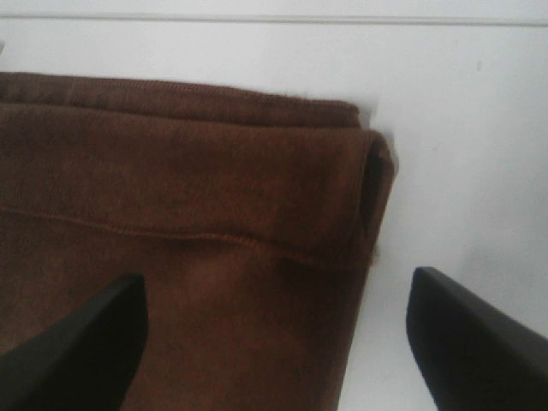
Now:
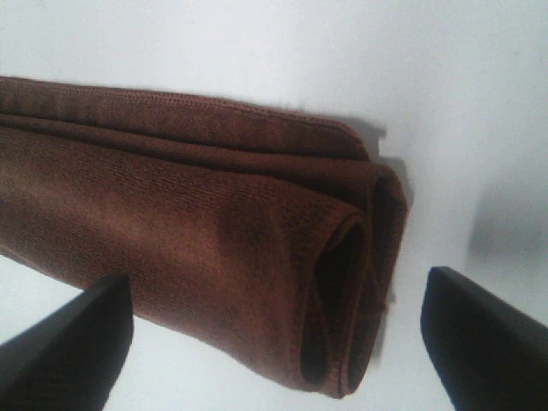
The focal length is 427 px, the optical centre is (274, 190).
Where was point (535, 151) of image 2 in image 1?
out of view
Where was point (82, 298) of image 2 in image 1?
on the gripper
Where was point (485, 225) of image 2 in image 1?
out of view
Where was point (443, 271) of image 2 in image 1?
on the gripper
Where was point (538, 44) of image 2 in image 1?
out of view
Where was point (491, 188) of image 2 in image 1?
out of view
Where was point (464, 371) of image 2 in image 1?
on the gripper
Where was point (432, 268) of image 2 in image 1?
on the gripper
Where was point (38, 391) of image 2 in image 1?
on the gripper
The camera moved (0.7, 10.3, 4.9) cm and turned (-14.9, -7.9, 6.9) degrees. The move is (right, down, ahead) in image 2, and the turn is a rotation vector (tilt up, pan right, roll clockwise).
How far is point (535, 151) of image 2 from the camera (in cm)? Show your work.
In image 1: out of view, so can't triangulate
Estimated depth ≈ 13.4 cm
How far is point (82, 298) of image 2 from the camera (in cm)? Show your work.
In image 1: it moves with the camera, so can't triangulate
Estimated depth ≈ 10.0 cm
